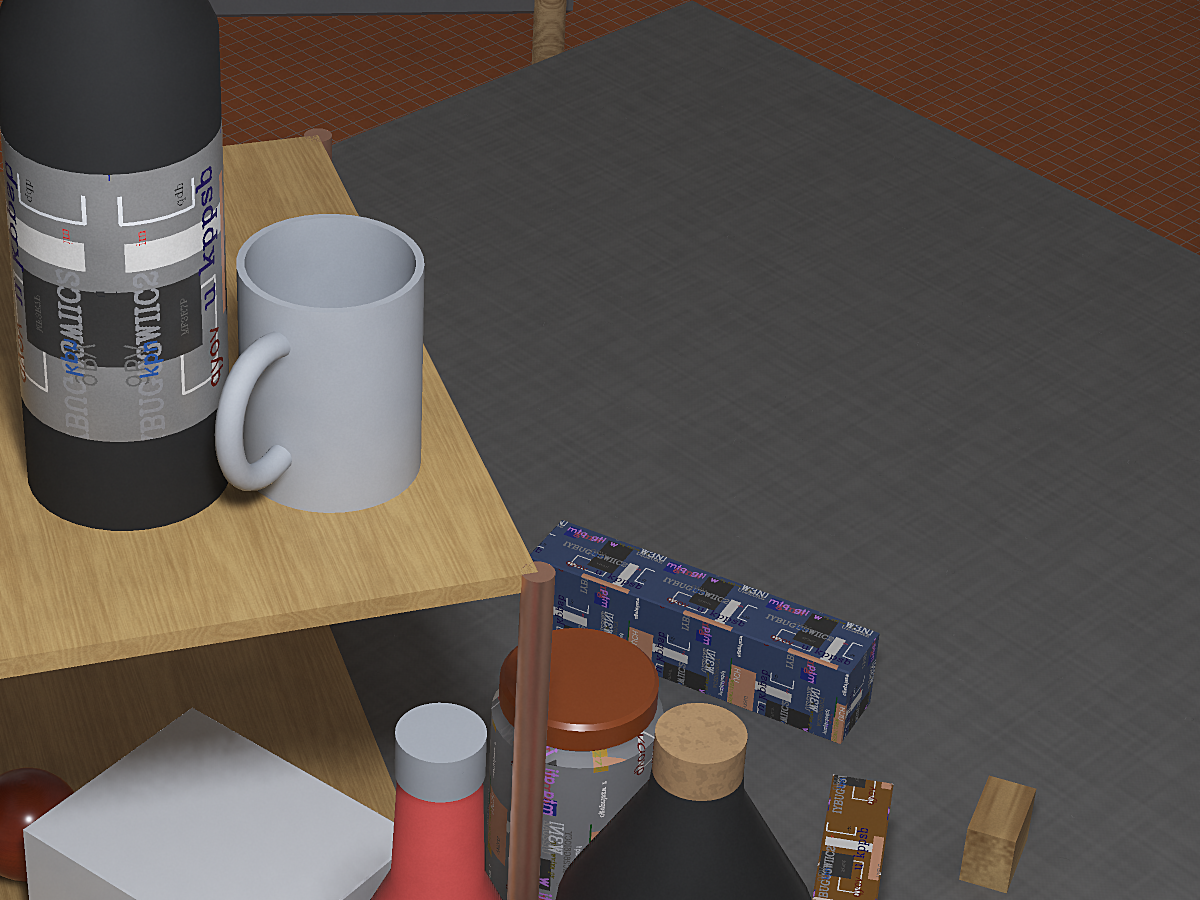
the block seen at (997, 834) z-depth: 132 cm
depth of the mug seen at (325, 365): 105 cm
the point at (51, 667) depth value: 102 cm
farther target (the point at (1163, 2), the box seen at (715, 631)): the point at (1163, 2)
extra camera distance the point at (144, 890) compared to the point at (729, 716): 27 cm
